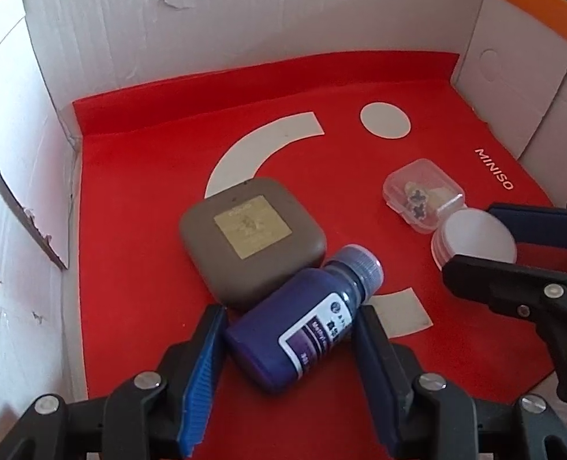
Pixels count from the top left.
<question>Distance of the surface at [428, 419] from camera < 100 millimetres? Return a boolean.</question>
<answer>true</answer>
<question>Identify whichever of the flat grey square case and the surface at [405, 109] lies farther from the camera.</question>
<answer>surface at [405, 109]</answer>
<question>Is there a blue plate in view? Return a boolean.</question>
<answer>false</answer>
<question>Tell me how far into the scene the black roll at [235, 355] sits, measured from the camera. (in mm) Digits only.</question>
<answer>no black roll in this image</answer>
